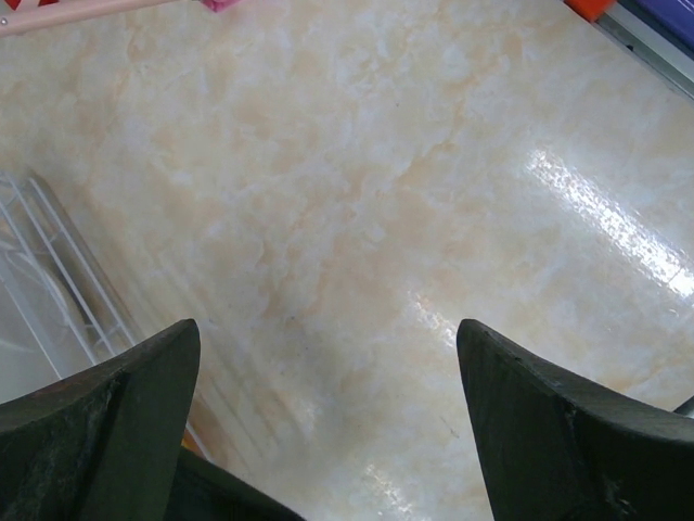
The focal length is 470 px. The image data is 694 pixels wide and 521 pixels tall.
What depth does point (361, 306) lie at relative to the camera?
1.282ft

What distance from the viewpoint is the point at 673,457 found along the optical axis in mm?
55

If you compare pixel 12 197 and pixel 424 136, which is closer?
pixel 424 136

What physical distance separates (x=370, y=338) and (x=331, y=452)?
4.43 inches

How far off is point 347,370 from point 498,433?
29.6 centimetres

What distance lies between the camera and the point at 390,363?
0.389 meters

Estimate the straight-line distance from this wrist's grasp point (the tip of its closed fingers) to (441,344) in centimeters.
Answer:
24.5

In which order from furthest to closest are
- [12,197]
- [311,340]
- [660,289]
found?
[12,197] > [311,340] > [660,289]

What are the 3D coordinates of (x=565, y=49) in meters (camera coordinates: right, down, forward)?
(0.152, -0.147, 0.327)

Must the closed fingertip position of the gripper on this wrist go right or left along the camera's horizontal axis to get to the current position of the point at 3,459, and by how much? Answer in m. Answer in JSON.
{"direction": "left", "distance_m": 0.039}

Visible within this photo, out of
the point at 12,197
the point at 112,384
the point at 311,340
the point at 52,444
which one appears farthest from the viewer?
the point at 12,197

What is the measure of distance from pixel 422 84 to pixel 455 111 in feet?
0.109

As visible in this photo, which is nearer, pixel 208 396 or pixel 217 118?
pixel 217 118

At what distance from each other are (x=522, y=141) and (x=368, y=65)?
0.132m

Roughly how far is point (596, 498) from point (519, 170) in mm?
305

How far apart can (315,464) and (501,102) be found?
339mm

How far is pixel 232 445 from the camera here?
44.3 centimetres

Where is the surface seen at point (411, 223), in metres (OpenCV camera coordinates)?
(0.051, -0.029, 0.371)

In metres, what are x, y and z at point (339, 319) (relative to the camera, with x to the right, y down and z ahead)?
(-0.006, 0.050, 0.398)

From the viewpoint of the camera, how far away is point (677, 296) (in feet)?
1.062

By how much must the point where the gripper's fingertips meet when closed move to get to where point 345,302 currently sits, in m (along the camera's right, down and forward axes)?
(0.004, 0.014, 0.246)

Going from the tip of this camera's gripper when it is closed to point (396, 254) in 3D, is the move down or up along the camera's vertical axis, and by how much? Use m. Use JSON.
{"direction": "up", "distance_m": 0.026}

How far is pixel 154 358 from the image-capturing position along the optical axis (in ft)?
0.356

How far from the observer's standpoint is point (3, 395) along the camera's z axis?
0.323 m

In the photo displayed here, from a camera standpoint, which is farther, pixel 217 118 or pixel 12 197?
pixel 12 197

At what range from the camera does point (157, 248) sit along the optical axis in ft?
1.454

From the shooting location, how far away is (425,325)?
14.84 inches
